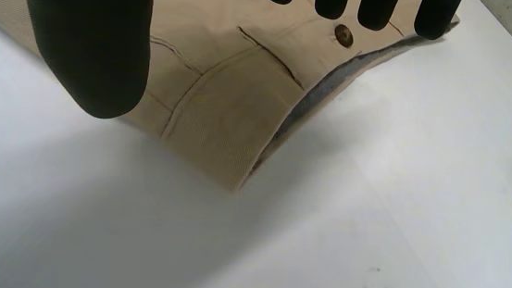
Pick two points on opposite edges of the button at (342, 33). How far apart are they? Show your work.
True size ~ 2.0 cm
Opposite edges: (338, 25), (349, 47)
Apparent size = sqrt((349 - 338)**2 + (47 - 25)**2) = 25 px
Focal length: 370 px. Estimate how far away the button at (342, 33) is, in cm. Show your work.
Distance = focal length * true size / apparent size = 370 * 2.0 / 25 = 29.6 cm
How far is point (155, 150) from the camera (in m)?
0.168
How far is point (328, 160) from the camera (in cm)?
21.8
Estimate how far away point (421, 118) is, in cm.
29.9
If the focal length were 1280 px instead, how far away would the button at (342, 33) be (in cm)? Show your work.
Distance = focal length * true size / apparent size = 1280 * 2.0 / 25 = 102.4 cm
